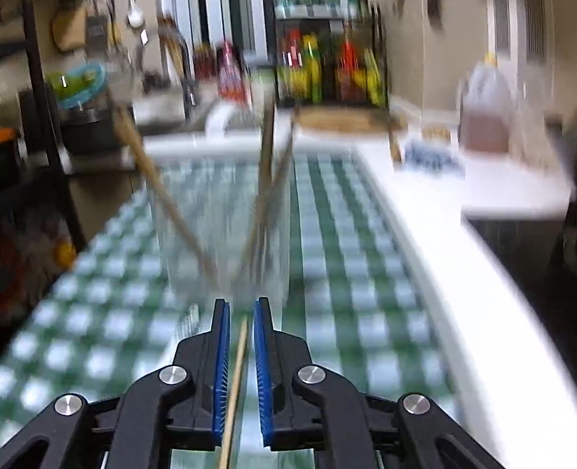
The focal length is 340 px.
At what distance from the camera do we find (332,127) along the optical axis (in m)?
0.881

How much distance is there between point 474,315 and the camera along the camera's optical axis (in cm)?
29.0

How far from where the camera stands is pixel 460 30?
0.730 meters

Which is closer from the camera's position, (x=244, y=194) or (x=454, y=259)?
(x=244, y=194)

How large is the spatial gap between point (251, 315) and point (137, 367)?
14.0cm

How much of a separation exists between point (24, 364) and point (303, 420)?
0.379 metres

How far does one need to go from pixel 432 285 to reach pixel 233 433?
0.245 metres

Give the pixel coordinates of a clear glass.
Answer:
[224,247]

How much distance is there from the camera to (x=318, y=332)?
0.354 metres

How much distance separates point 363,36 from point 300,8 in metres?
0.275

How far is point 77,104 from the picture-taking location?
1.066 m

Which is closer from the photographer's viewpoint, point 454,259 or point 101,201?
point 454,259

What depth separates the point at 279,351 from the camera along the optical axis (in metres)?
0.095

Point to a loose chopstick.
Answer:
(232, 418)

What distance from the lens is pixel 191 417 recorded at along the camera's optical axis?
0.068m

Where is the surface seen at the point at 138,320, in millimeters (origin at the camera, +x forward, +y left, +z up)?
(361, 173, -103)

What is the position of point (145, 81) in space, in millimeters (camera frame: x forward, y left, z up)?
(1072, 506, 561)

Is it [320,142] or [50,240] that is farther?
[50,240]

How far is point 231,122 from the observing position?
0.926 meters
